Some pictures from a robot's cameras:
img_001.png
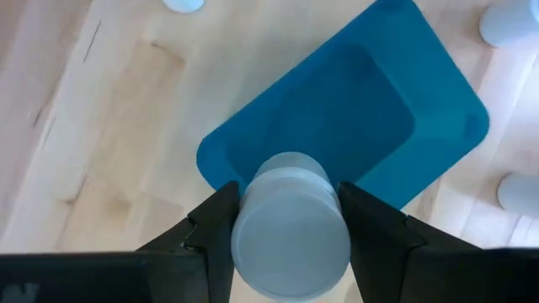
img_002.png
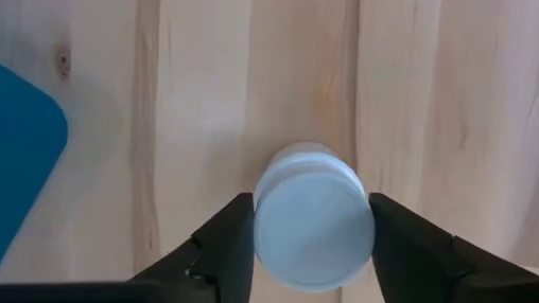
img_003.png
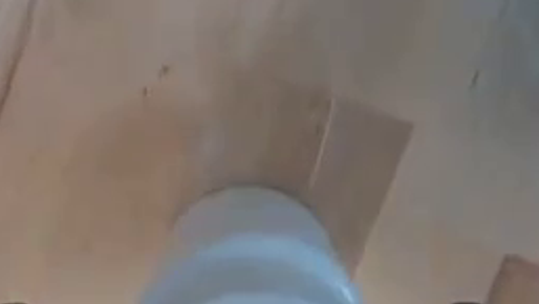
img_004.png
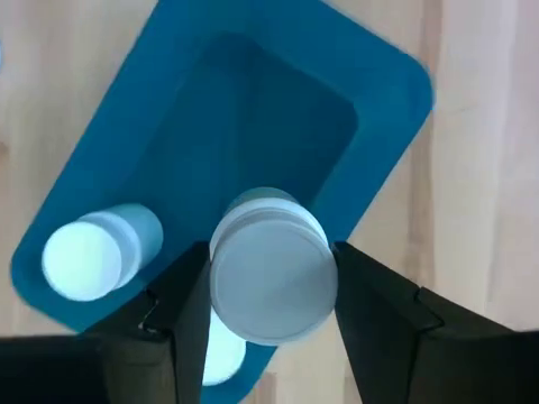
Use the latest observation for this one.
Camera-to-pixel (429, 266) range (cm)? about 23.8 cm
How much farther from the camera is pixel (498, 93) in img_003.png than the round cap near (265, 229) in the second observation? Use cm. 5.9 cm
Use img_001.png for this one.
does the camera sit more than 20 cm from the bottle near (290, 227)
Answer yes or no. no
